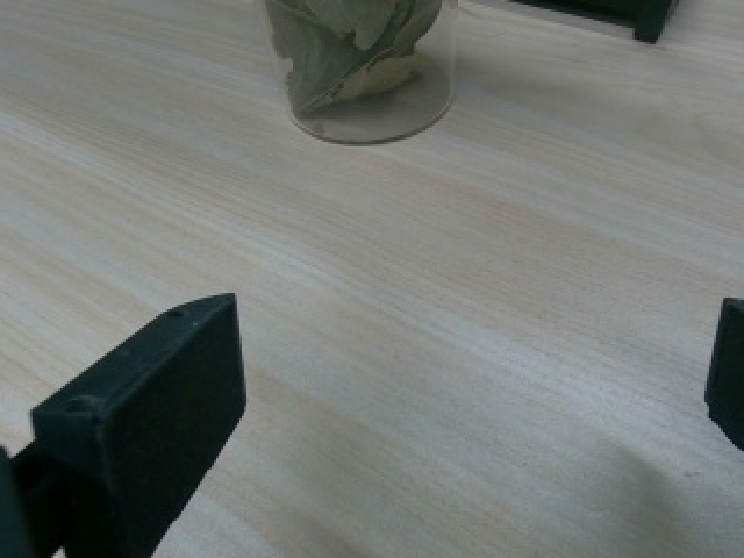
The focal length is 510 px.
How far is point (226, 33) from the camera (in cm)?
22.7
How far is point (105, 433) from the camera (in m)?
0.053
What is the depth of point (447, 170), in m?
0.168
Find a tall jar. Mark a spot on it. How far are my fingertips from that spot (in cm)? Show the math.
Where the fingertips would meet: pixel (469, 308), depth ≈ 11.2 cm
Tall jar: pixel (363, 52), depth ≈ 15.6 cm
Ahead = object depth − fingertip depth = 15.6 − 11.2 = 4.4 cm
Right of the fingertips ≈ -2.9 cm
Down from the fingertips ≈ -7.6 cm
Distance = √(ahead² + right² + down²) = √(4.4² + (-2.9)² + (-7.6)²) = 9.2 cm
